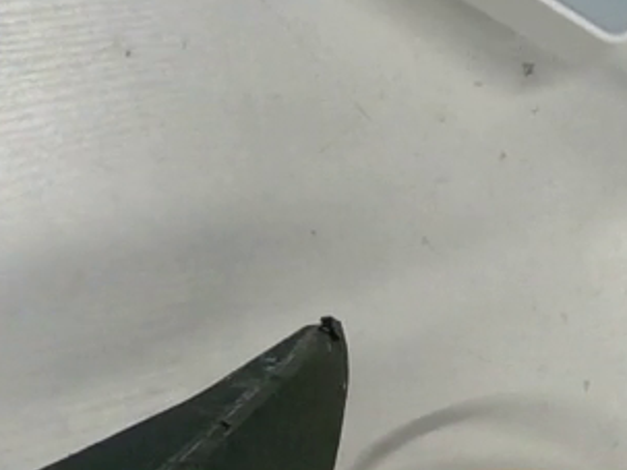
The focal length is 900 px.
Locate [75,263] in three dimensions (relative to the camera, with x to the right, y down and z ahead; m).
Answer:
(-0.061, 0.008, 0.260)

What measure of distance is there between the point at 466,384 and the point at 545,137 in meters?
0.09

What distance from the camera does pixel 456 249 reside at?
0.29m

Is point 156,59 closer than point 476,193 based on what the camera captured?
Yes

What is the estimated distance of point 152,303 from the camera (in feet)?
0.87

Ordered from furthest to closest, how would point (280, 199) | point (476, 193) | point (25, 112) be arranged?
1. point (476, 193)
2. point (280, 199)
3. point (25, 112)

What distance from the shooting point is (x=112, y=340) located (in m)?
0.26

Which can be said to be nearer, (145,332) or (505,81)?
(145,332)

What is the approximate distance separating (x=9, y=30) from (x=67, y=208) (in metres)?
0.05

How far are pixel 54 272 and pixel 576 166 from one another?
16.9 cm

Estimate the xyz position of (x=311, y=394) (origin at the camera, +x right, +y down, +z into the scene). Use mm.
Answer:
(0, 23, 134)

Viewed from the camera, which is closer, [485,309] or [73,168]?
[73,168]

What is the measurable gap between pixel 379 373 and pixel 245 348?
0.04 meters

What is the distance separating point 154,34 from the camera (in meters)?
0.26

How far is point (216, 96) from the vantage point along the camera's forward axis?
269 millimetres

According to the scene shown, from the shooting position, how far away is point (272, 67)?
27.4 cm

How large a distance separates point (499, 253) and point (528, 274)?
0.045 feet

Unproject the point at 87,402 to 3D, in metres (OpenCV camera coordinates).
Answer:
(-0.059, 0.045, 0.262)

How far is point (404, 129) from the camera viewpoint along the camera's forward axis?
287mm

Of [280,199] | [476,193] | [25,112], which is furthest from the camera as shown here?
[476,193]

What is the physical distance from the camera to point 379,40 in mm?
283

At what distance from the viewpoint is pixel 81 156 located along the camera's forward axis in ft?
0.85

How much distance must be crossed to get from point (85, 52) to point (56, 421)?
0.322 ft
